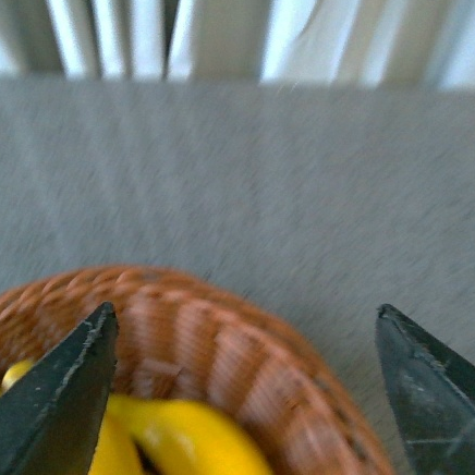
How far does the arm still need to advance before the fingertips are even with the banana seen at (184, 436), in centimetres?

4.3cm.

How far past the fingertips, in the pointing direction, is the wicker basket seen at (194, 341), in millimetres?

86mm.

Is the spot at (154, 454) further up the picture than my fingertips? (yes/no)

No.

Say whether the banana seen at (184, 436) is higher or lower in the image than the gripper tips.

Lower.

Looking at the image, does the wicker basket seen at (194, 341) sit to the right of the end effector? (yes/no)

No.

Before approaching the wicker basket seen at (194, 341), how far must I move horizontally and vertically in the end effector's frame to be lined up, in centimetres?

Left 1.5cm, down 9.7cm.

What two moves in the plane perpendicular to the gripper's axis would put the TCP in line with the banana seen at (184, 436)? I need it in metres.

Left 0.019m, down 0.112m.

